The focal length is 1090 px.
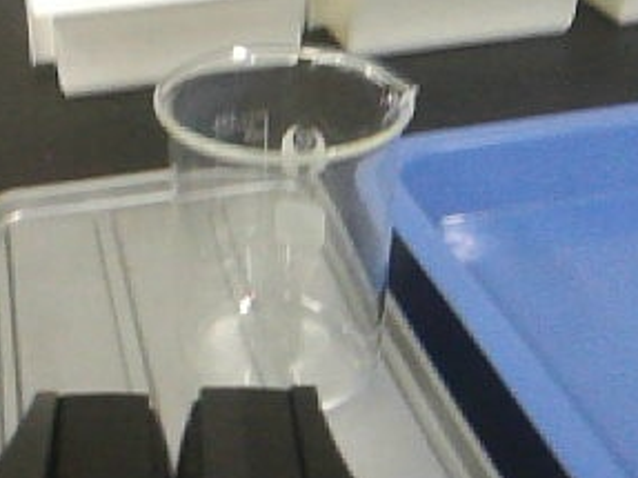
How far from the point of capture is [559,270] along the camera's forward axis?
42.8cm

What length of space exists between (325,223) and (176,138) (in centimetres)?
4.9

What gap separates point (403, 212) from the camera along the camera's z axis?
40.9cm

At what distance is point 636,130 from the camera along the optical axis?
1.523 feet

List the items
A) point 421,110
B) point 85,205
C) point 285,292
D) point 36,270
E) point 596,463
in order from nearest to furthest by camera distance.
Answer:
1. point 596,463
2. point 285,292
3. point 36,270
4. point 85,205
5. point 421,110

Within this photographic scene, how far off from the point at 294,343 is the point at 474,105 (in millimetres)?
249

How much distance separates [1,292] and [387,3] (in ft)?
0.909

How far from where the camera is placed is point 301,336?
0.338m

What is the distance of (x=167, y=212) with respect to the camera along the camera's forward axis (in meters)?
0.457

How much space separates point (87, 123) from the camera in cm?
53.1

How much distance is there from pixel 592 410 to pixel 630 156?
0.140 meters

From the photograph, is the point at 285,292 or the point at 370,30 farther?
the point at 370,30

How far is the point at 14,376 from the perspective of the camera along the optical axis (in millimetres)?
360

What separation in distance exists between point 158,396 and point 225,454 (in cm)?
26.2

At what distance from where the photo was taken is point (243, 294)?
33.1 cm

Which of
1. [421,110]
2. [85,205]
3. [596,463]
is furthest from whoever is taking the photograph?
[421,110]

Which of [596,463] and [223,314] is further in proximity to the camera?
[223,314]

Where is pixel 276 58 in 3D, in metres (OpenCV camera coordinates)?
(-0.013, -0.058, 0.350)

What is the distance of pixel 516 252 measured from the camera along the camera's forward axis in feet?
1.433

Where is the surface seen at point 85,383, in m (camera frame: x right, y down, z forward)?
(-0.078, 0.049, 0.362)

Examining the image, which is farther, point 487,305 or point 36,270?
point 36,270

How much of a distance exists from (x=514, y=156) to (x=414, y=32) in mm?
168

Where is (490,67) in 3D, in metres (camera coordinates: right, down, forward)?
(0.089, -0.090, 0.588)
